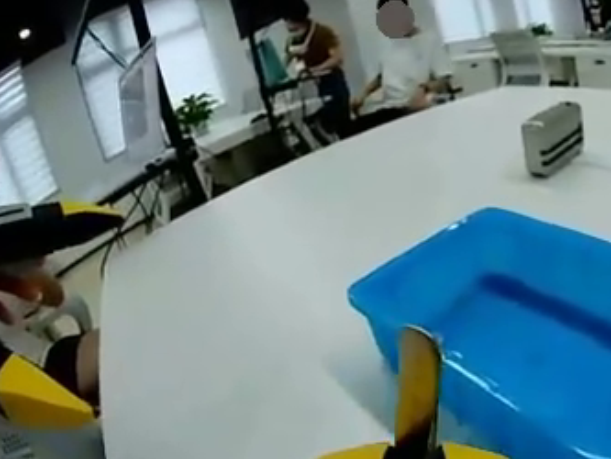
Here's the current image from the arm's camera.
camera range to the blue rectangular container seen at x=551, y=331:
18.6 cm
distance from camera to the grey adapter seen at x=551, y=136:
35.9 cm
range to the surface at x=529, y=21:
467.3 cm
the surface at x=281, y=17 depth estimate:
167.4 cm
